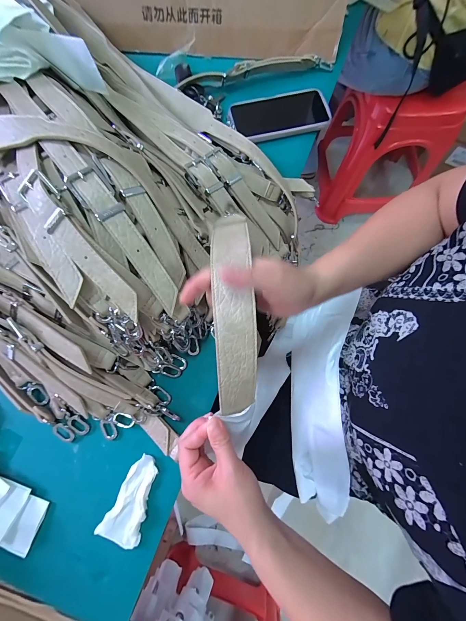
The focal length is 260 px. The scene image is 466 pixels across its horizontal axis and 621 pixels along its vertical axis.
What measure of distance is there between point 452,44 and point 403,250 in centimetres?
77.5

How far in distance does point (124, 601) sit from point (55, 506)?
0.438ft

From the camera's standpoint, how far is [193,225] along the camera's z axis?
325mm

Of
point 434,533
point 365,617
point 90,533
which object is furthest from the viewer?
point 90,533

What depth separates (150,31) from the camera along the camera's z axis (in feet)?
1.680

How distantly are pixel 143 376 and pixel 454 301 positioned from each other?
338 mm

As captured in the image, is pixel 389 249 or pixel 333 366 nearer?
pixel 389 249

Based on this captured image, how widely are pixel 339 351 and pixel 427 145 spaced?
2.994ft

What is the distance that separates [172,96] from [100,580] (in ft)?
2.216

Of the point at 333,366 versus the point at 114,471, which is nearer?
the point at 114,471

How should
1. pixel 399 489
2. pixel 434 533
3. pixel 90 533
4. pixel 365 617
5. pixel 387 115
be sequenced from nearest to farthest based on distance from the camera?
pixel 434 533 → pixel 399 489 → pixel 365 617 → pixel 90 533 → pixel 387 115

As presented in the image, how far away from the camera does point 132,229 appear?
25.7 cm

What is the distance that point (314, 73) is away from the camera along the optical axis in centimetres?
49.8

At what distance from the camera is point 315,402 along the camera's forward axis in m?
0.410

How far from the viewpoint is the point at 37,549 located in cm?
31.1

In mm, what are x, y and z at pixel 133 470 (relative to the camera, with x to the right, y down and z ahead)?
(-123, 199, 325)

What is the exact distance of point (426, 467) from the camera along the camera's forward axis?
0.192 metres

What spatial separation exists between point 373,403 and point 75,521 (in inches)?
14.56

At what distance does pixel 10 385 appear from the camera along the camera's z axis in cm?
33.5

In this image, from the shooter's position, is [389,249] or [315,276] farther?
[389,249]

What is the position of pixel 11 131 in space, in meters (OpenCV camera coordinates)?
(-0.238, -0.193, 0.281)

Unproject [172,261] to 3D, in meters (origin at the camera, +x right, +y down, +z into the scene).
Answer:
(-0.066, -0.053, 0.287)

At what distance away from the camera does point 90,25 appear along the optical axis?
448 mm
